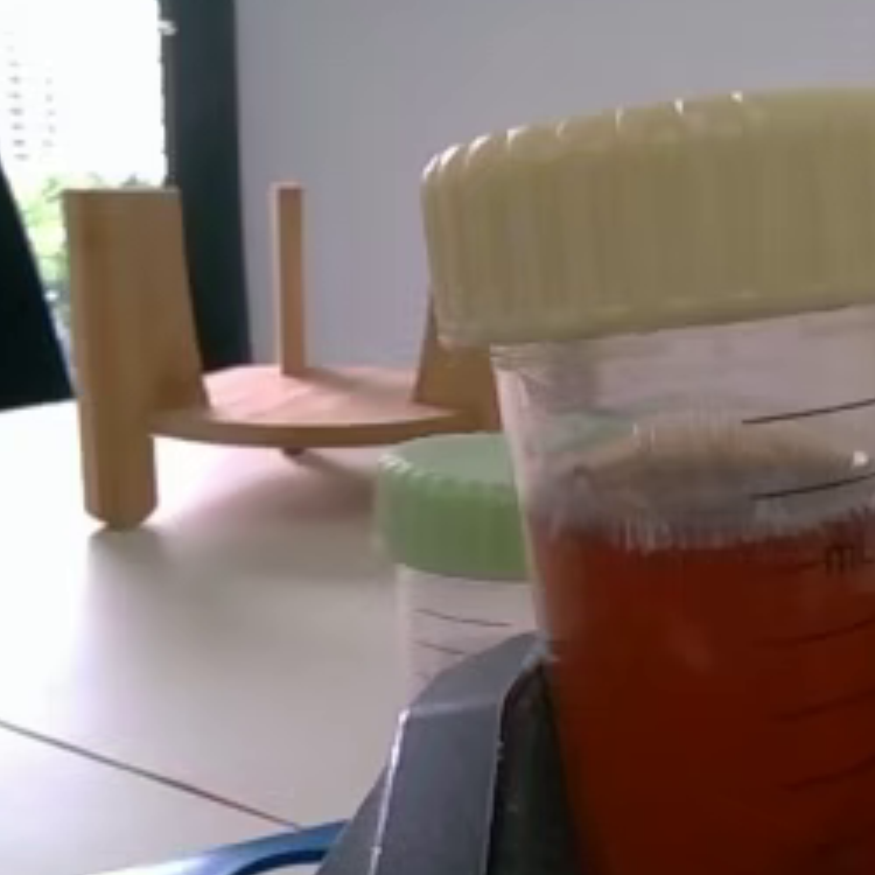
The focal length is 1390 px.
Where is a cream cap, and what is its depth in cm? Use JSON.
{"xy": [726, 208], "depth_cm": 7.2}
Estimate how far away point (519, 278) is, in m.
0.076
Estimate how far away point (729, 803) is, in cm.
8.1
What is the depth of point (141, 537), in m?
0.538
